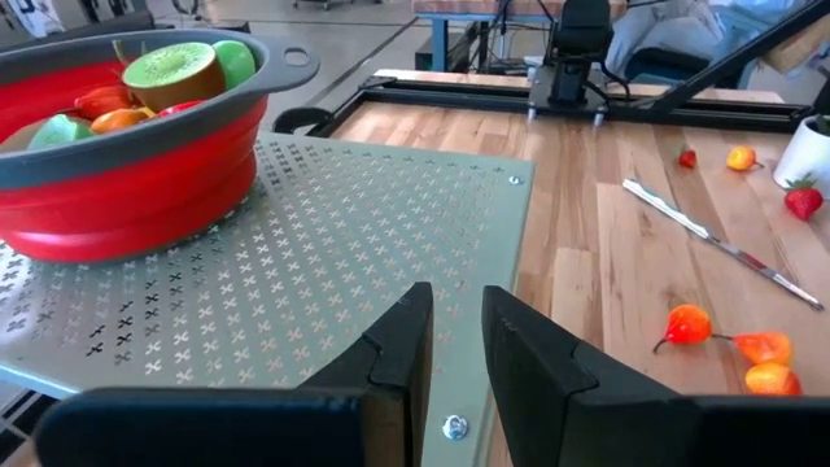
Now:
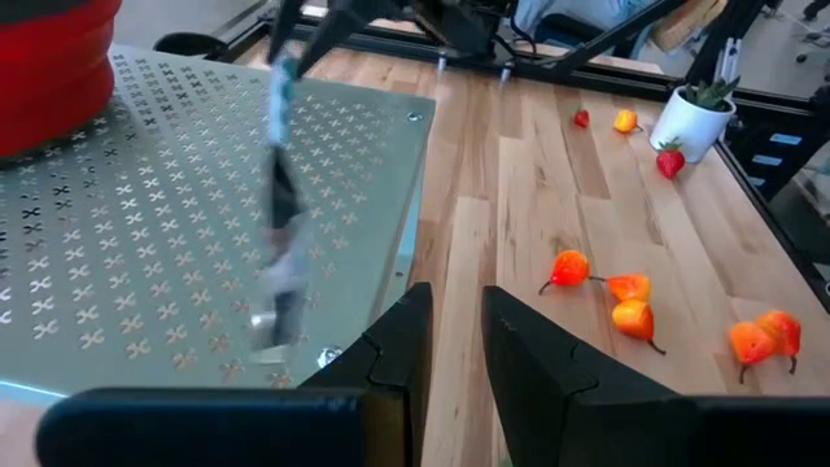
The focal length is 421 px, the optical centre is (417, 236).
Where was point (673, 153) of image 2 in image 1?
[806, 192]
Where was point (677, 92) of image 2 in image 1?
[805, 124]
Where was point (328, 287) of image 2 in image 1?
[446, 354]
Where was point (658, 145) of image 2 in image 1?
[785, 184]
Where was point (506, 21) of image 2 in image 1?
[596, 65]
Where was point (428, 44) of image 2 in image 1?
[518, 96]
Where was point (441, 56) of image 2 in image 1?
[531, 107]
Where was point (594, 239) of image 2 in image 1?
[714, 291]
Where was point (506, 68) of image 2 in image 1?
[599, 112]
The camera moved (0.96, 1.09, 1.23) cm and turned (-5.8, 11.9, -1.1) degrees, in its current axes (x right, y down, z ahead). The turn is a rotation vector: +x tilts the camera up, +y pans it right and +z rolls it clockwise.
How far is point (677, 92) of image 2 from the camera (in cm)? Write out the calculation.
In image 1: (805, 124)
Lens distortion: small
With the camera's turn undone = (805, 124) rotated by (5.8, -11.9, 1.1) degrees = (678, 103)
Parallax in y = 103 − 92 = 11 px
Pixels from centre = 103 − 236 = -133 px
Depth = (focal length × move down − pixels from centre × move ahead) ÷ parallax = (421 × 1.09 − (-133) × 1.23) ÷ 11 = (458.89 − (-163.59)) ÷ 11 = 622.48 ÷ 11 = 56.6 cm
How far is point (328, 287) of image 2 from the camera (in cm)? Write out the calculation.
In image 1: (446, 354)
Lens distortion: small
With the camera's turn undone = (446, 354) rotated by (5.8, -11.9, 1.1) degrees = (357, 309)
Parallax in x = 357 − 328 = 29 px
Pixels from centre = 357 − 417 = -60 px
Depth = (focal length × move right − pixels from centre × move ahead) ÷ parallax = (421 × 0.96 − (-60) × 1.23) ÷ 29 = (404.16 − (-73.8)) ÷ 29 = 477.96 ÷ 29 = 16.5 cm
